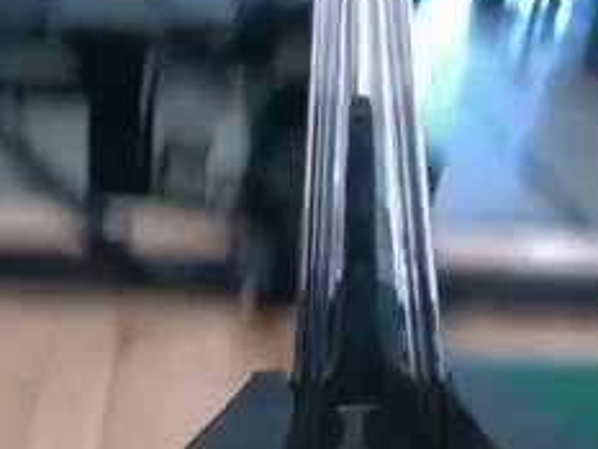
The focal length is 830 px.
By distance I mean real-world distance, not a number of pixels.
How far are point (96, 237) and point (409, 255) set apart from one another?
0.679 meters

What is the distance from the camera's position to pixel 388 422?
100mm

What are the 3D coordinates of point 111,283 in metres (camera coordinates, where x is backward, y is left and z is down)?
(-0.731, 0.165, 0.053)

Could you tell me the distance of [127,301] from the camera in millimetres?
712

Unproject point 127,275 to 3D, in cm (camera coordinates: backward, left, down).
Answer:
(-73.5, 15.2, 4.6)

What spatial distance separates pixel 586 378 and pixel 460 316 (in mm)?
266

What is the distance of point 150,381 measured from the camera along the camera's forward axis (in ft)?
2.030

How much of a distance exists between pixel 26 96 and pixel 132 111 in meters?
0.147

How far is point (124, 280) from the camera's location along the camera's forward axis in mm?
734

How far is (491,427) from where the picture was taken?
0.284 feet

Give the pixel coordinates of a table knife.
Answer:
[360, 106]

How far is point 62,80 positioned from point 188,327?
1.902ft

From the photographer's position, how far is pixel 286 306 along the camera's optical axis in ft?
2.407

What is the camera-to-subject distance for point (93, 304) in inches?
27.67

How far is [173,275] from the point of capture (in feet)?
2.406
